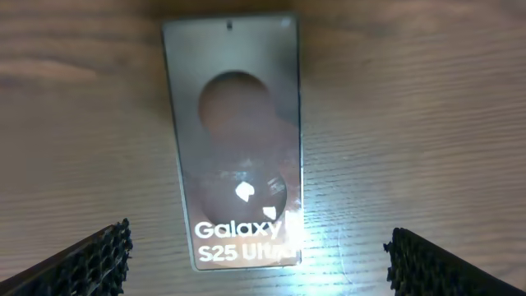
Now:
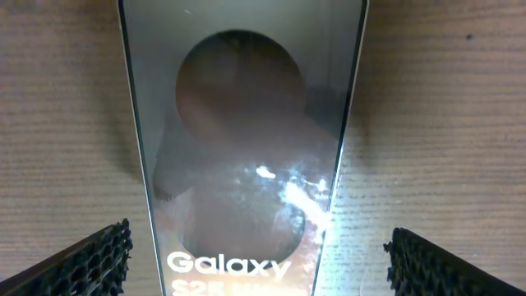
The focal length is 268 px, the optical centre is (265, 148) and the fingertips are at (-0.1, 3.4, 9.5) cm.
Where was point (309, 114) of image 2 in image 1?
[276, 114]
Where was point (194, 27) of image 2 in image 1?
[207, 72]
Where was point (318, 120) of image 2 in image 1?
[282, 117]
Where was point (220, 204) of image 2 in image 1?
[229, 184]
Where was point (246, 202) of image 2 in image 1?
[247, 182]
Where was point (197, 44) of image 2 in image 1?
[209, 82]
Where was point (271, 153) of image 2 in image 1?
[261, 146]
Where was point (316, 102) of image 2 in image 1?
[281, 106]
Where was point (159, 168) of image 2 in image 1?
[190, 162]
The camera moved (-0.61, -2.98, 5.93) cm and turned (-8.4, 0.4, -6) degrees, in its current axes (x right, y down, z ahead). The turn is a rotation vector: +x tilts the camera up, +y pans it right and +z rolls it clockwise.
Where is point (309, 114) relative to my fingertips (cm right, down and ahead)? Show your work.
In image 1: (276, 114)
Lens distortion: small
With the camera's turn undone = (276, 114) rotated by (8.4, -0.4, 6) degrees = (280, 74)
Parallax in y = 74 - 114 = -40 px
Pixels from centre = 74 - 148 = -74 px
Depth = (focal length × move down - pixels from centre × move ahead) / parallax = (268 × (-2.98) - (-74) × 5.93) / (-40) = (-798.64 - (-438.82)) / (-40) = -359.82 / (-40) = 9.0 cm
Right of the camera = (x - centre x) × depth / focal length = (309 - 265) × 9.0 / 268 = 1.5 cm
Down from the camera = (y - centre y) × depth / focal length = (114 - 148) × 9.0 / 268 = -1.1 cm
Offset = (right, down, depth) - fingertips = (1.5, -1.1, 9.0) - (-0.1, 3.4, 9.5) = (1.6, -4.5, -0.5) cm
If I closed now, would that point be between the fingertips? no
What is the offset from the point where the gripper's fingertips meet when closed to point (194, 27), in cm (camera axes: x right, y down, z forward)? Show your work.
In image 1: (207, 72)
Lens distortion: small
With the camera's turn undone = (207, 72) rotated by (8.4, -0.4, 6) degrees = (213, 21)
Parallax in x = 213 - 194 = 19 px
Pixels from centre = 213 - 265 = -52 px
Depth = (focal length × move right - pixels from centre × move ahead) / parallax = (268 × (-0.61) - (-52) × 5.93) / 19 = (-163.48 - (-308.36)) / 19 = 144.88 / 19 = 7.6 cm
Right of the camera = (x - centre x) × depth / focal length = (194 - 265) × 7.6 / 268 = -2.0 cm
Down from the camera = (y - centre y) × depth / focal length = (27 - 148) × 7.6 / 268 = -3.4 cm
Offset = (right, down, depth) - fingertips = (-2.0, -3.4, 7.6) - (-0.1, 3.4, 9.5) = (-1.9, -6.8, -1.9) cm
If I closed now, would that point be between the fingertips? no
